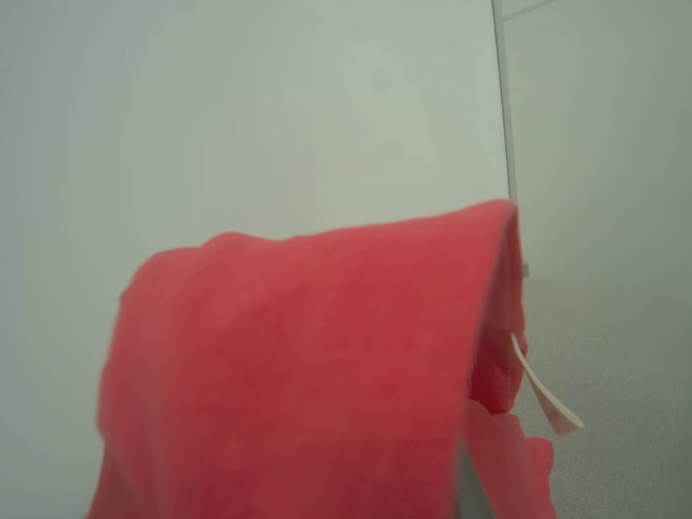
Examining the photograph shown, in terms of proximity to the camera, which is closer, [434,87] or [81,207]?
[81,207]

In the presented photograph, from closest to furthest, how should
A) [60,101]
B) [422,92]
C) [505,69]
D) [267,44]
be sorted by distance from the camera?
[60,101] < [267,44] < [422,92] < [505,69]

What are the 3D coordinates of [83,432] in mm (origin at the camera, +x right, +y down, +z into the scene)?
(-336, 220, 453)

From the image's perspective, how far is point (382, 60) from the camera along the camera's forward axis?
2.372ft

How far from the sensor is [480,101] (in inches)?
38.09

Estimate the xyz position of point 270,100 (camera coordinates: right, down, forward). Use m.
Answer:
(-0.117, -0.250, 0.585)

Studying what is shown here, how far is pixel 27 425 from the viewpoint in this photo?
0.42 metres

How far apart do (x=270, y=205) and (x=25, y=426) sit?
42.4 cm

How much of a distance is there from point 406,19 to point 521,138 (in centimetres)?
49.6

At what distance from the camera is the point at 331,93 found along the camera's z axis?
65.7cm

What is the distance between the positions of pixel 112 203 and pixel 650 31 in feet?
3.61

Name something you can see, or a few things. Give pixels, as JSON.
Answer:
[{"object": "red garment", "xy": [294, 374]}, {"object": "small white label", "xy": [545, 395]}]

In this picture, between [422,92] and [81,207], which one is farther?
[422,92]

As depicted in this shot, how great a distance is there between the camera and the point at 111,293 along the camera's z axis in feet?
1.54

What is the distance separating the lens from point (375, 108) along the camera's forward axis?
733mm

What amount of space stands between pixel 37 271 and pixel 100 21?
297mm

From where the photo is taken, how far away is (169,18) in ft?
1.59

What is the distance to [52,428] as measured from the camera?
1.420 ft
